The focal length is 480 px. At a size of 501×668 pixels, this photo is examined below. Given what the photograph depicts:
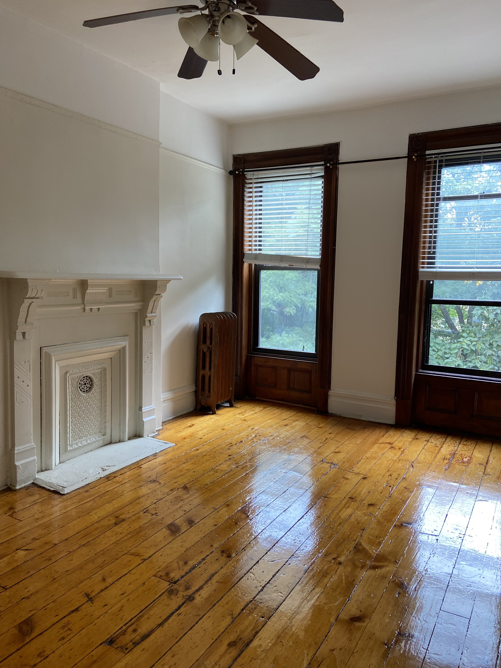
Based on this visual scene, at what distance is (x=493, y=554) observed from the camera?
2.49 m

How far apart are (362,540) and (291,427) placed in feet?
6.34

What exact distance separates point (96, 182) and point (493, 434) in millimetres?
3895

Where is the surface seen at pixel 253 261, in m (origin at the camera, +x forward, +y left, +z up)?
(5.21, -0.04, 0.78)

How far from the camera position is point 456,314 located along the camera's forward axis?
435 centimetres

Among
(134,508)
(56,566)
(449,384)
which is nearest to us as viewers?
(56,566)

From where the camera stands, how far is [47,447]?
330 cm

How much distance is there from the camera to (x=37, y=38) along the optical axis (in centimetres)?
308

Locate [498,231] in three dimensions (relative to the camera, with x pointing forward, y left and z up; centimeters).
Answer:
(405, -208, 86)

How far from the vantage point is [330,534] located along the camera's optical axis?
265 cm

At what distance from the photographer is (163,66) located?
12.2ft

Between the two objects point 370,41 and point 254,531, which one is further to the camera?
point 370,41

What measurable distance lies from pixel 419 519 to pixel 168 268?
9.60 feet

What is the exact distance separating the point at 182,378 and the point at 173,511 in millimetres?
2047

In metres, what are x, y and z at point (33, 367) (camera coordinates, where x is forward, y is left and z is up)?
(3.18, 1.43, -0.22)

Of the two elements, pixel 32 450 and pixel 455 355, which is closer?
pixel 32 450

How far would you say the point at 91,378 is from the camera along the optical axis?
3.64 meters

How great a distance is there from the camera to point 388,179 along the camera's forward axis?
446 cm

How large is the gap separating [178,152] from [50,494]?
122 inches

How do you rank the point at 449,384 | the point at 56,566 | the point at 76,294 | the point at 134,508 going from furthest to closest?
1. the point at 449,384
2. the point at 76,294
3. the point at 134,508
4. the point at 56,566

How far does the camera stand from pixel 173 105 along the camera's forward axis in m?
4.37

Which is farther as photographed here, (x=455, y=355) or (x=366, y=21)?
(x=455, y=355)

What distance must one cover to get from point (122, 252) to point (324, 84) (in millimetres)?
2160
